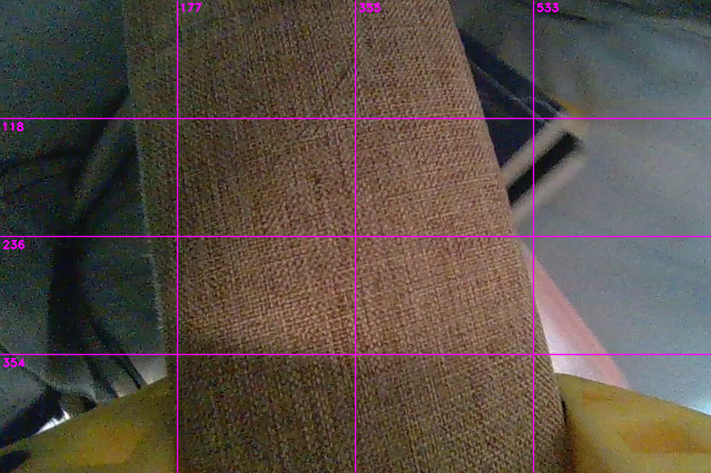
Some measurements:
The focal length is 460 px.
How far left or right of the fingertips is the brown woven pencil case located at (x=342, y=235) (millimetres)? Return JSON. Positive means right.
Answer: {"right_mm": -7}
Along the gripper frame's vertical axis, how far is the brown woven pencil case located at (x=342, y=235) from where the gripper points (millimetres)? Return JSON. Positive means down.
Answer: {"down_mm": -41}
